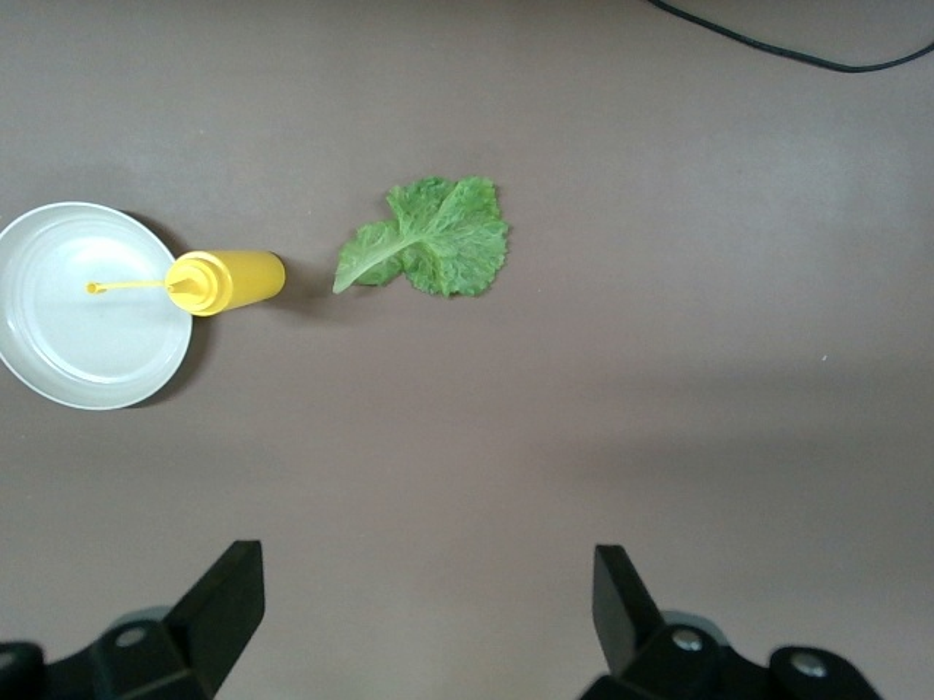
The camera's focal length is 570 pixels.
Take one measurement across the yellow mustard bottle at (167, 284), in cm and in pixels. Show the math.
True size ≈ 15.9 cm
Edge pixels: (88, 284), (283, 284)
Size in pixels = 283 - 88 = 195 px
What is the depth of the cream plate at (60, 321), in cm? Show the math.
True size ≈ 19.5 cm
Edge pixels: (96, 206), (96, 409)
Size in pixels = 409 - 206 = 203 px
Depth = focal length * true size / size in pixels = 570 * 19.5 / 203 = 54.8 cm
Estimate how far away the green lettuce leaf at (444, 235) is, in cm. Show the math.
True size ≈ 14.2 cm
Edge pixels: (357, 232), (507, 238)
Size in pixels = sqrt((507 - 357)^2 + (238 - 232)^2) = 150 px
Depth = focal length * true size / size in pixels = 570 * 14.2 / 150 = 54.0 cm
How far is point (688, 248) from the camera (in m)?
0.55
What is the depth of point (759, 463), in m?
0.58
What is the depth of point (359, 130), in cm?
52.9
